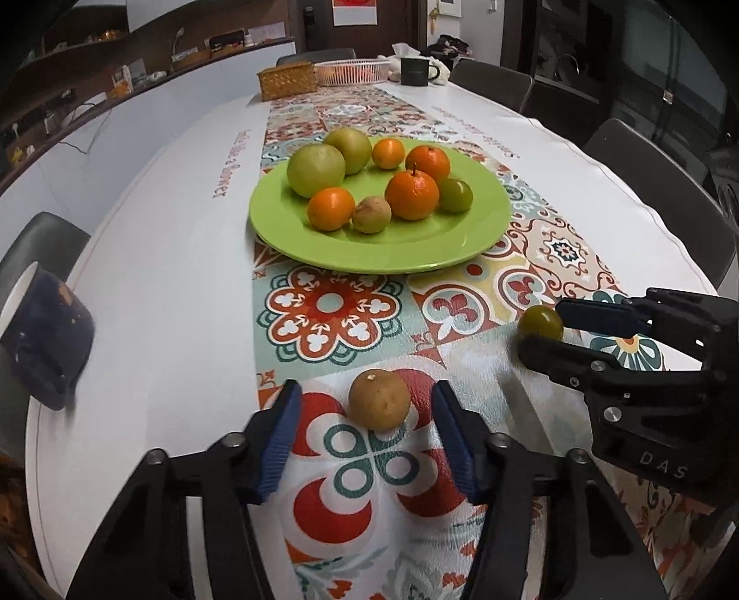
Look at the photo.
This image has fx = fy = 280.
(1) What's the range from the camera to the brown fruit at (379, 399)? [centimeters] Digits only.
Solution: 11.1
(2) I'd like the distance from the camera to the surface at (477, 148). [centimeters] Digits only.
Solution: 31.6
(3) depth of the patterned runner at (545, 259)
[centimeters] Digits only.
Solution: 18.9
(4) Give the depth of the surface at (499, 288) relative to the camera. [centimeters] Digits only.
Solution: 17.3
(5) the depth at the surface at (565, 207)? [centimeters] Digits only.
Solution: 23.6
